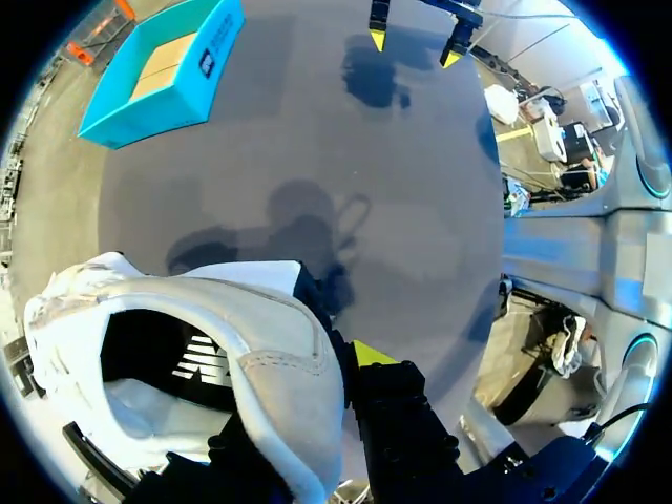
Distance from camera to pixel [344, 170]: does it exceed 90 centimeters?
No.
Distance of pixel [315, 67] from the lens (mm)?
328 millimeters.
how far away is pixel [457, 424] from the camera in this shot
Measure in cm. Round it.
46 centimeters.
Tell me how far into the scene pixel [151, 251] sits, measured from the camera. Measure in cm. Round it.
33 centimeters.
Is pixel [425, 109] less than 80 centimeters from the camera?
Yes.
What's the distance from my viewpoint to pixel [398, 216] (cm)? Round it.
38 centimeters.
